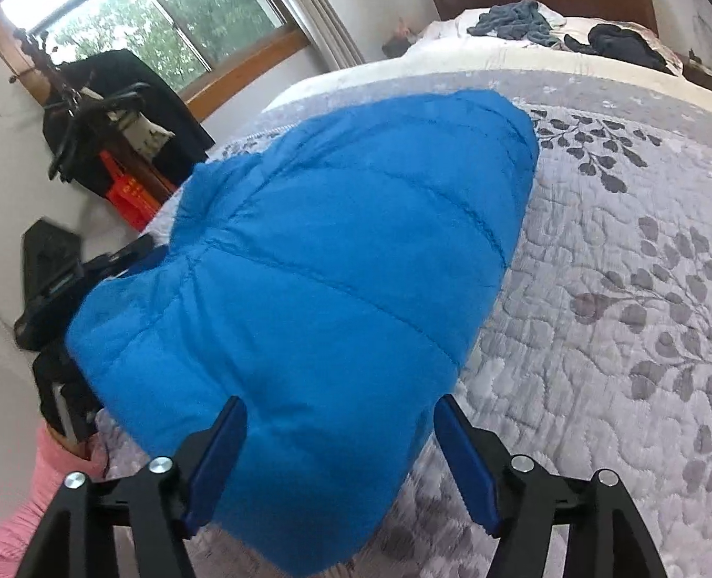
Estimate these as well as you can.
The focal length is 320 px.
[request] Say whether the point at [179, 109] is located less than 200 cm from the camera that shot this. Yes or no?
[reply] yes
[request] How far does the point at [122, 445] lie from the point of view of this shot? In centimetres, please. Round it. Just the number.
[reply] 27
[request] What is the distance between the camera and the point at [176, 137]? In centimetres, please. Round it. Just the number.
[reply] 101
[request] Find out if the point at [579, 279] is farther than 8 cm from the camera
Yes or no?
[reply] yes
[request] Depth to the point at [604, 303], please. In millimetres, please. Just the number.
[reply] 164
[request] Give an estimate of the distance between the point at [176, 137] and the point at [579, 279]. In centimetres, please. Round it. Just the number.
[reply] 131
